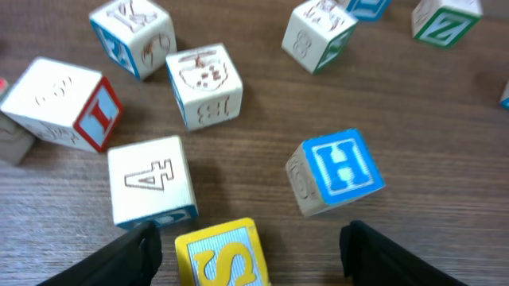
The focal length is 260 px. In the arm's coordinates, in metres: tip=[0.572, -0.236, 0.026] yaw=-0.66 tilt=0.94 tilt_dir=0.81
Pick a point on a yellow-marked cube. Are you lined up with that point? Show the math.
Yellow-marked cube: pixel (219, 253)
Where the gripper would land if lowered straight down: (252, 234)
Gap right in the picture ≈ -0.011 m
Gap up in the picture ≈ -0.006 m
Picture right, in the arm's axes = (cos(yaw), sin(yaw)) = (cos(-0.66), sin(-0.66)) = (0.790, -0.613)
Picture up, in the arm's axes = (-sin(yaw), cos(yaw)) = (0.613, 0.790)
Move = gap right · picture right + gap up · picture up = -0.011 · (0.790, -0.613) + (-0.006) · (0.613, 0.790) = (-0.012, 0.002) m
Target = tip + move = (0.572, -0.236) + (-0.012, 0.002) = (0.560, -0.234) m
Length of the move = √((-0.012)² + 0.002²) = 0.012 m
Lined up (within 0.02 m)? 0.012 < 0.02, so yes
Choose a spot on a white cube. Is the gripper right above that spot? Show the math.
White cube: pixel (205, 80)
Where the gripper would land if lowered straight down: (252, 234)
Gap right in the picture ≈ -0.023 m
Gap up in the picture ≈ 0.069 m
Picture right, in the arm's axes = (cos(yaw), sin(yaw)) = (cos(-0.66), sin(-0.66)) = (0.790, -0.613)
Picture up, in the arm's axes = (-sin(yaw), cos(yaw)) = (0.613, 0.790)
Move = gap right · picture right + gap up · picture up = -0.023 · (0.790, -0.613) + 0.069 · (0.613, 0.790) = (0.024, 0.069) m
Target = tip + move = (0.572, -0.236) + (0.024, 0.069) = (0.596, -0.167) m
Length of the move = √(0.024² + 0.069²) = 0.073 m
Lined up (within 0.02 m)? 0.073 ≥ 0.02, so no
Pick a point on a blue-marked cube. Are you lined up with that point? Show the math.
Blue-marked cube: pixel (332, 173)
Where the gripper would land if lowered straight down: (252, 234)
Gap right in the picture ≈ 0.035 m
Gap up in the picture ≈ 0.026 m
Picture right, in the arm's axes = (cos(yaw), sin(yaw)) = (cos(-0.66), sin(-0.66)) = (0.790, -0.613)
Picture up, in the arm's axes = (-sin(yaw), cos(yaw)) = (0.613, 0.790)
Move = gap right · picture right + gap up · picture up = 0.035 · (0.790, -0.613) + 0.026 · (0.613, 0.790) = (0.044, -0.001) m
Target = tip + move = (0.572, -0.236) + (0.044, -0.001) = (0.616, -0.237) m
Length of the move = √(0.044² + (-0.001)²) = 0.044 m
Lined up (within 0.02 m)? 0.044 ≥ 0.02, so no
